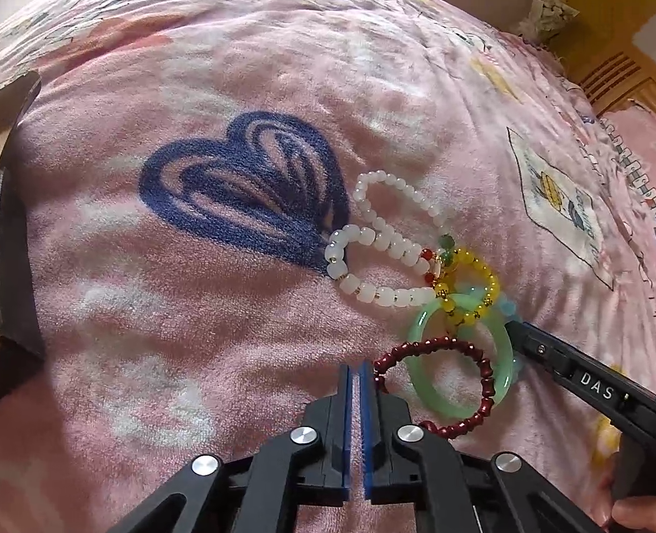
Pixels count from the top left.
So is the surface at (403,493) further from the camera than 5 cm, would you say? yes
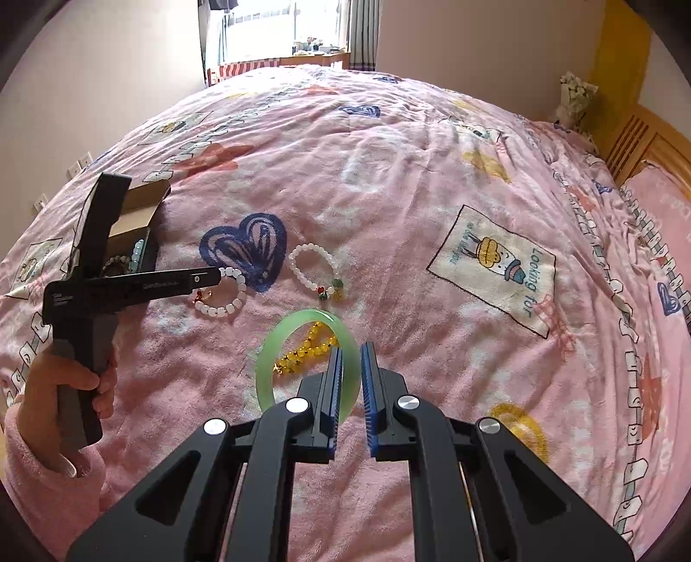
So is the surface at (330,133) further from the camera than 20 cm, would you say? yes
